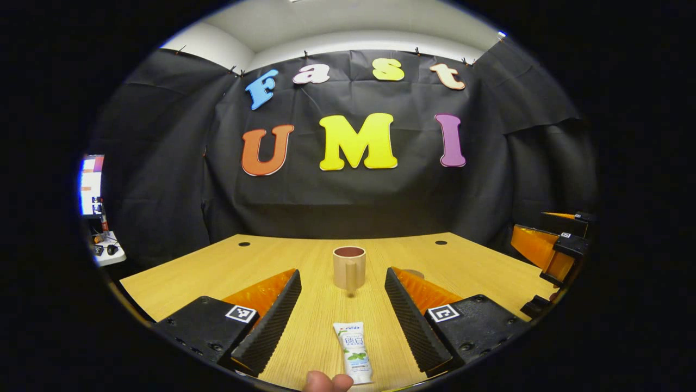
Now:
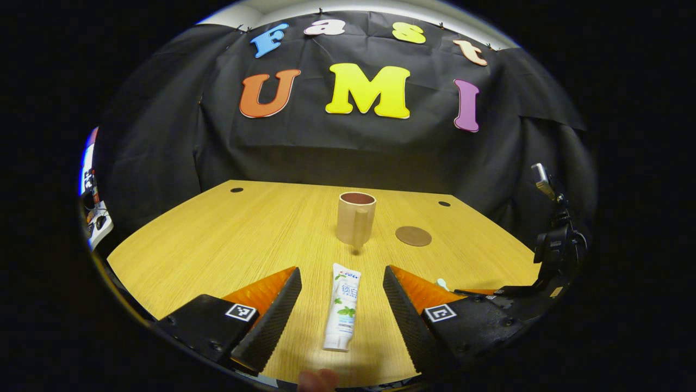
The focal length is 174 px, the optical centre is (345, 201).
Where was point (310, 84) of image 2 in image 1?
[304, 140]
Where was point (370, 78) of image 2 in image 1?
[356, 130]
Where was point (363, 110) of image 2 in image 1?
[354, 164]
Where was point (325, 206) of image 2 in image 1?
[325, 258]
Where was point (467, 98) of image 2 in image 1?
[450, 132]
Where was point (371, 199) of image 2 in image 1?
[361, 251]
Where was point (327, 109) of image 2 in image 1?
[321, 166]
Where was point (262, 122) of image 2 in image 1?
[264, 180]
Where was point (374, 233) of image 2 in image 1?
[369, 279]
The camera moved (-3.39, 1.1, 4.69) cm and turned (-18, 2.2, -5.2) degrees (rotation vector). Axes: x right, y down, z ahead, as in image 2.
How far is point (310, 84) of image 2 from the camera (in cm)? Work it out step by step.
Same point in image 1: (304, 140)
Lens distortion: too large to triangulate
Depth: about 54.7 cm
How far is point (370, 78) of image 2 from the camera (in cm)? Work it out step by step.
Same point in image 1: (356, 130)
Lens distortion: too large to triangulate
Depth: about 53.3 cm
